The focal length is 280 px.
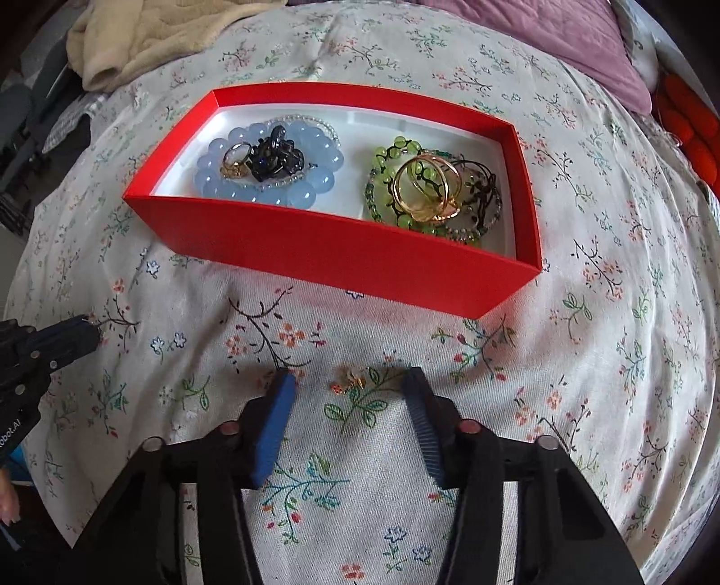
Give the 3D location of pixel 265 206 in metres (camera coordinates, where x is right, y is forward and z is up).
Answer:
(-0.028, 0.083, 0.032)

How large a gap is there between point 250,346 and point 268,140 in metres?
0.096

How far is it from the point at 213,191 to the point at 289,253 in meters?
0.049

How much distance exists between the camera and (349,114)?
12.4 centimetres

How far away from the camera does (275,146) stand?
3.98 inches

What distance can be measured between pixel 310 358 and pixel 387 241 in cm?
6.4

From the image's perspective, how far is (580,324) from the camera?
4.60 inches

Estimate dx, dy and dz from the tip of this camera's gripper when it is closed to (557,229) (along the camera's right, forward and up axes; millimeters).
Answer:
(134, 11, 86)

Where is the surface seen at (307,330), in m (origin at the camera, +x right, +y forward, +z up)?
(-0.021, 0.125, -0.011)

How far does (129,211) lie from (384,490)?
24.1cm

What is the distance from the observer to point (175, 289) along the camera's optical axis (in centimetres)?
13.3

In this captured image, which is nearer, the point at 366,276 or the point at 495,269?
the point at 495,269

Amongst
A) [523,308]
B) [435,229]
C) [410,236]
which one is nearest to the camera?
[410,236]

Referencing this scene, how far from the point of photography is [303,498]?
10.1cm

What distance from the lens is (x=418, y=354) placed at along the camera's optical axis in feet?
0.394

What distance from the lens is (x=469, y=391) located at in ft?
0.368

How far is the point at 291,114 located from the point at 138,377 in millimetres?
170

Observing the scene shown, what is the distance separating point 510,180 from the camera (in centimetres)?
10.3

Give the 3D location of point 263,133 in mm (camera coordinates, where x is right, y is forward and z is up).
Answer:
(-46, 119, 89)

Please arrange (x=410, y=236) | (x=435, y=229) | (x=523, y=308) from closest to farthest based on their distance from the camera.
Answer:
(x=410, y=236) → (x=435, y=229) → (x=523, y=308)

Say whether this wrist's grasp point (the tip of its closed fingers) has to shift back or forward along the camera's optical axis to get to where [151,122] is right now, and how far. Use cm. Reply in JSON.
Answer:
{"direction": "forward", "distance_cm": 6.7}

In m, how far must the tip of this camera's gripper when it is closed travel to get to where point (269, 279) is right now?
0.065

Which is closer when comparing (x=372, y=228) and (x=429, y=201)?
(x=372, y=228)

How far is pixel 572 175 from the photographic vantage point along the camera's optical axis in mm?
156

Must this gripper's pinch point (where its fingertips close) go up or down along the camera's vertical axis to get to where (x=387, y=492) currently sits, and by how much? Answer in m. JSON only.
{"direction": "down", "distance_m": 0.046}

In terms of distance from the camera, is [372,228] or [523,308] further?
[523,308]

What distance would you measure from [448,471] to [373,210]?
97 mm
